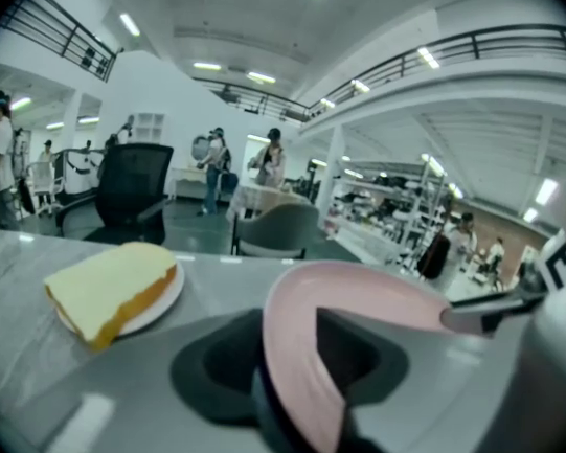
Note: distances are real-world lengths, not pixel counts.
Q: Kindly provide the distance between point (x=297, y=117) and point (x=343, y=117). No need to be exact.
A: 283 cm
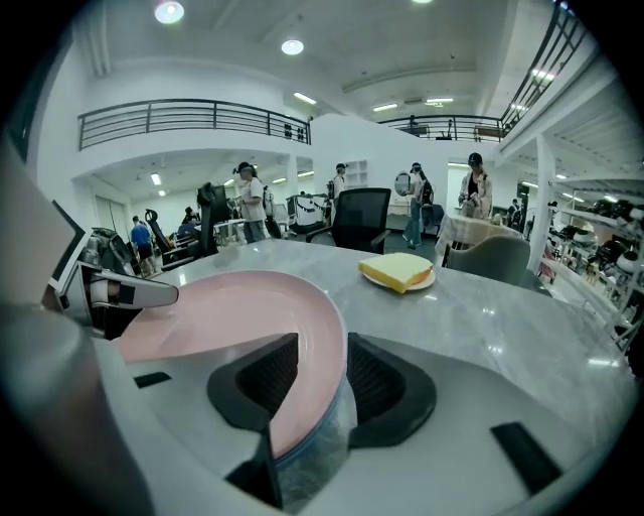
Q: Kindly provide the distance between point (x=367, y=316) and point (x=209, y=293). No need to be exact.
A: 22 cm
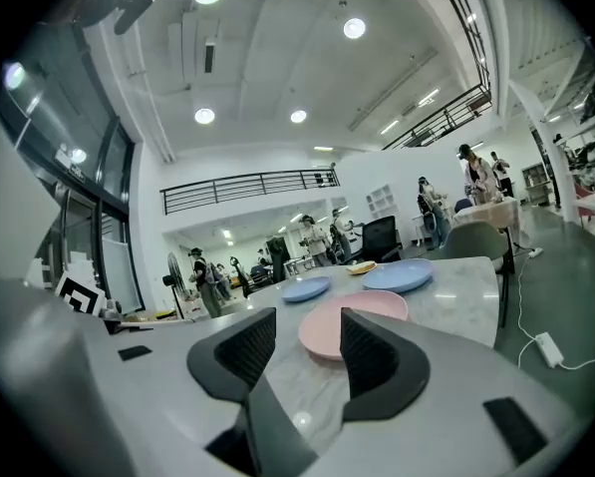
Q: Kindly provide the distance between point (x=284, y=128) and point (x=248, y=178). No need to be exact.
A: 266 cm
